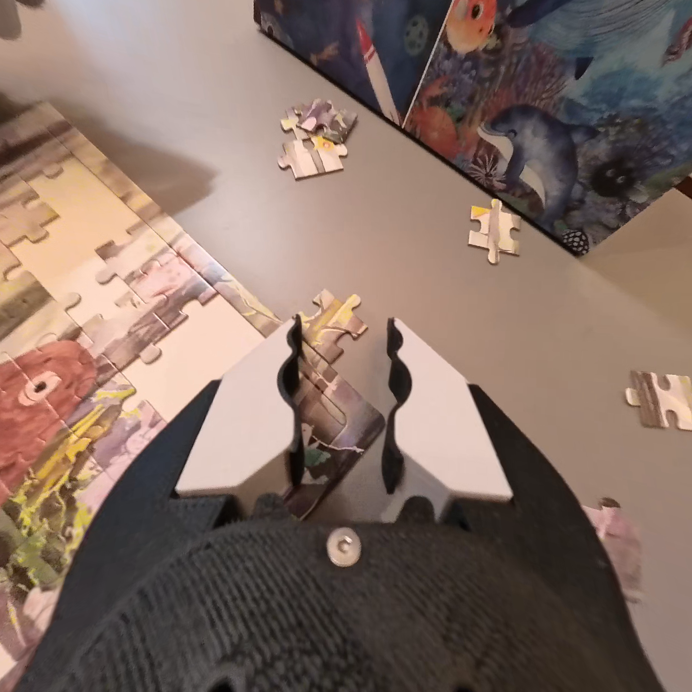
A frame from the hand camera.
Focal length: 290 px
distance from camera to the point at (x=506, y=246)?
1. 4.2 in
2. 7.4 in
2. 7.4 in
Please report the distance between the lens and the point at (x=428, y=70).
1. 4.1 in
2. 12.4 in
3. 7.1 in
3. 7.1 in
Range to the point at (x=340, y=429)?
1. 5.8 in
2. 12.4 in
1. 5.8 in
What's the range from the camera to the point at (x=80, y=378)?
1. 8.2 in
2. 5.7 in
3. 11.8 in
2. 5.7 in
the depth at the point at (x=515, y=80)?
1. 13.0 in
2. 6.3 in
2. 6.3 in
